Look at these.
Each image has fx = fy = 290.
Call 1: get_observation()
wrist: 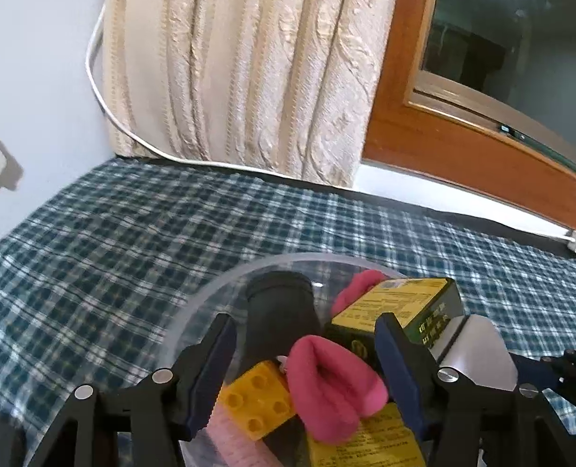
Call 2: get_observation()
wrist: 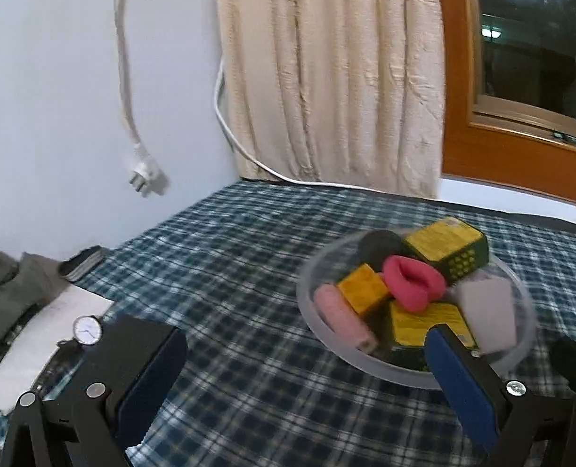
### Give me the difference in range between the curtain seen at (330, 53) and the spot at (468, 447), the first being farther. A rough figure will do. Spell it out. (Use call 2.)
twelve inches

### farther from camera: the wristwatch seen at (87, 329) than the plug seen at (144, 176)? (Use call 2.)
no

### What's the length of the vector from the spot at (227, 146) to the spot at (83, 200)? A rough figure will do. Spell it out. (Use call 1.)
nine inches

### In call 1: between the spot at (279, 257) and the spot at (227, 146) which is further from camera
the spot at (227, 146)

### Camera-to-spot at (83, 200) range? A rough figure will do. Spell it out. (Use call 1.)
thirteen inches

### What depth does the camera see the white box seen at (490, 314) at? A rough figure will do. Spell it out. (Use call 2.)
seven inches

